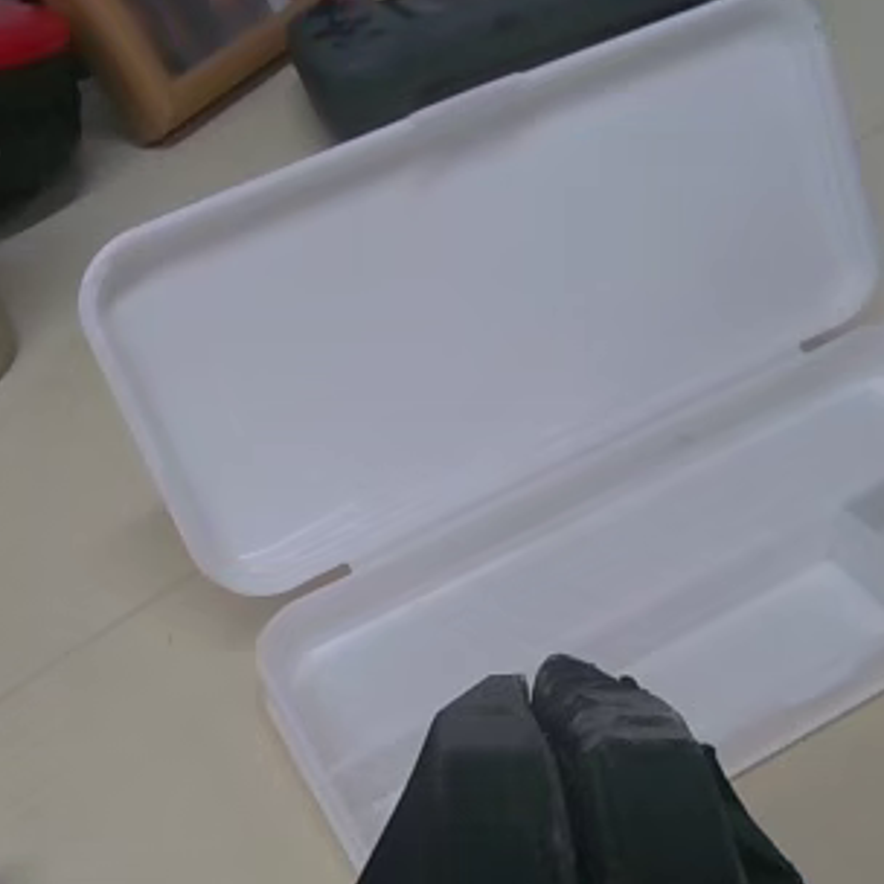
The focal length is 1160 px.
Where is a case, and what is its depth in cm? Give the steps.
Pixel: (504, 359)
Opposite edges: (451, 101), (774, 748)
Size in pixels = sqrt((774 - 451)^2 + (748 - 101)^2) = 723 px
True size ≈ 17.2 cm
Distance = focal length * true size / size in pixels = 1160 * 17.2 / 723 = 27.6 cm
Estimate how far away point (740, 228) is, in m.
0.317
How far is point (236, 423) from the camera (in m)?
0.285
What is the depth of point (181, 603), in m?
0.319
